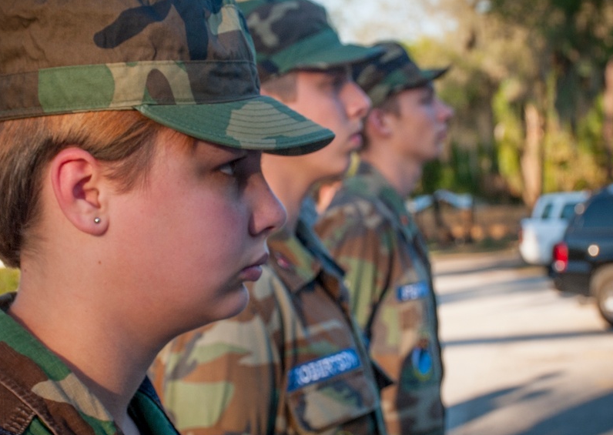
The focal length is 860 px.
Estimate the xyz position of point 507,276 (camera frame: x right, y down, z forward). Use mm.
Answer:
(4915, 1448, 21100)

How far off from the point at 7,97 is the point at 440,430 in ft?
7.77

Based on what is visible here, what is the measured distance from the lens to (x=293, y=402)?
7.08ft

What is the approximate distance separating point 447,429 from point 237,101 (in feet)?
22.9

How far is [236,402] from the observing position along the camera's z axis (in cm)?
202

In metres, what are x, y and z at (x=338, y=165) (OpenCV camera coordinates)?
(0.11, -0.17, 2.83)

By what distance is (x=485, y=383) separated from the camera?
31.2 feet

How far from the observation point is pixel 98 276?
1.36 meters

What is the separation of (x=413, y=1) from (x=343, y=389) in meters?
33.7

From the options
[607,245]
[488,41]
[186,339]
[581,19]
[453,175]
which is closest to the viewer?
[186,339]

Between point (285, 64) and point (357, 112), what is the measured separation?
328 millimetres

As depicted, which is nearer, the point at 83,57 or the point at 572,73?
the point at 83,57

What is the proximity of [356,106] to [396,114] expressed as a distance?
1.30m

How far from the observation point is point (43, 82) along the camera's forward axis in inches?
52.4

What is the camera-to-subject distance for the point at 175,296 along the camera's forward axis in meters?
1.40

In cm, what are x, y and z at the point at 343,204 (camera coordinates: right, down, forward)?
(15, -6, 364)

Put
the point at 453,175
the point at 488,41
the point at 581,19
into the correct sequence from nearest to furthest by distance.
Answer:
1. the point at 581,19
2. the point at 488,41
3. the point at 453,175

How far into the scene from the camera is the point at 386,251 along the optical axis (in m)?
3.46

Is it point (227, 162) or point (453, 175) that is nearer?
point (227, 162)

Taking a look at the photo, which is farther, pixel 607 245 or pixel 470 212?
pixel 470 212

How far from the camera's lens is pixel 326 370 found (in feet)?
7.45

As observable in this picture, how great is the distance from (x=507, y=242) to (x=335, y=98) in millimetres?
31422

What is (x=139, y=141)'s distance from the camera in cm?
134
